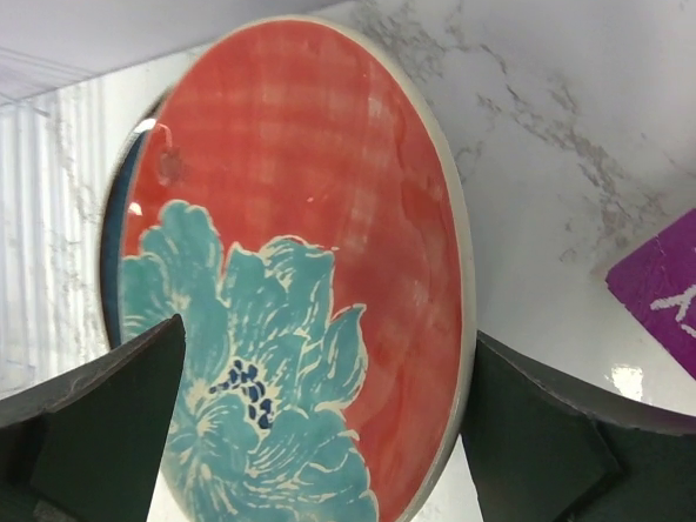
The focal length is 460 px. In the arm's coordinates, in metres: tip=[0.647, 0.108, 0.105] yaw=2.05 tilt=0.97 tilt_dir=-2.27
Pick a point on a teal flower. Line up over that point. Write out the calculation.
Teal flower: pixel (263, 467)
Spot straight below the gripper: (343, 321)
Error right in the picture ≈ -0.039 m
Error up in the picture ≈ -0.063 m
Picture right, in the arm's axes = (cos(yaw), sin(yaw)) = (cos(2.05), sin(2.05)) = (-0.461, 0.887)
Picture up, in the arm's axes = (-sin(yaw), cos(yaw)) = (-0.887, -0.461)
Move = error right * picture right + error up * picture up = -0.039 * (-0.461, 0.887) + (-0.063) * (-0.887, -0.461) = (0.074, -0.006) m
New position = tip + move = (0.647, 0.108) + (0.074, -0.006) = (0.721, 0.102) m
Length of the move = sqrt(0.074^2 + (-0.006)^2) = 0.074 m
Already lined up (within 0.02 m)? 0.074 >= 0.02, so no
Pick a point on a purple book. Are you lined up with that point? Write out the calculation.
Purple book: pixel (653, 281)
Spot straight below the gripper: (343, 321)
Error right in the picture ≈ 0.097 m
Error up in the picture ≈ 0.016 m
Picture right, in the arm's axes = (cos(yaw), sin(yaw)) = (cos(2.05), sin(2.05)) = (-0.461, 0.887)
Picture up, in the arm's axes = (-sin(yaw), cos(yaw)) = (-0.887, -0.461)
Move = error right * picture right + error up * picture up = 0.097 * (-0.461, 0.887) + 0.016 * (-0.887, -0.461) = (-0.059, 0.079) m
New position = tip + move = (0.647, 0.108) + (-0.059, 0.079) = (0.588, 0.187) m
Length of the move = sqrt((-0.059)^2 + 0.079^2) = 0.099 m
Lined up (within 0.02 m)? 0.099 >= 0.02, so no
